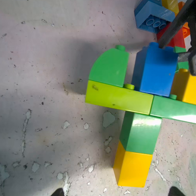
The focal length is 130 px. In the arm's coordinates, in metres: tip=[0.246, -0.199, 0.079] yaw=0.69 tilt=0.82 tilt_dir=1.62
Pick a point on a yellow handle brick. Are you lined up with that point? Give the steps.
Yellow handle brick: pixel (133, 168)
Where the gripper would land if lowered vertically: (85, 169)
Offset right in the picture ≈ 0.039 m
Offset up in the picture ≈ 0.004 m
Picture right, in the arm's axes = (cos(yaw), sin(yaw)) = (cos(0.69), sin(0.69)) = (0.771, 0.637)
Picture up, in the arm's axes = (-sin(yaw), cos(yaw)) = (-0.637, 0.771)
Move = offset right * picture right + offset up * picture up = 0.039 * (0.771, 0.637) + 0.004 * (-0.637, 0.771) = (0.028, 0.028) m
Goal = tip + move = (0.246, -0.199) + (0.028, 0.028) = (0.274, -0.171) m
Distance to move = sqrt(0.028^2 + 0.028^2) = 0.040 m
Lined up (within 0.02 m)? 0.040 >= 0.02, so no
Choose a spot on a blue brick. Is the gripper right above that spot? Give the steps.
Blue brick: pixel (155, 72)
Where the gripper would land if lowered vertically: (85, 169)
Offset right in the picture ≈ 0.038 m
Offset up in the picture ≈ 0.090 m
Picture right, in the arm's axes = (cos(yaw), sin(yaw)) = (cos(0.69), sin(0.69)) = (0.771, 0.637)
Picture up, in the arm's axes = (-sin(yaw), cos(yaw)) = (-0.637, 0.771)
Move = offset right * picture right + offset up * picture up = 0.038 * (0.771, 0.637) + 0.090 * (-0.637, 0.771) = (-0.028, 0.094) m
Goal = tip + move = (0.246, -0.199) + (-0.028, 0.094) = (0.218, -0.105) m
Distance to move = sqrt((-0.028)^2 + 0.094^2) = 0.098 m
Lined up (within 0.02 m)? 0.098 >= 0.02, so no
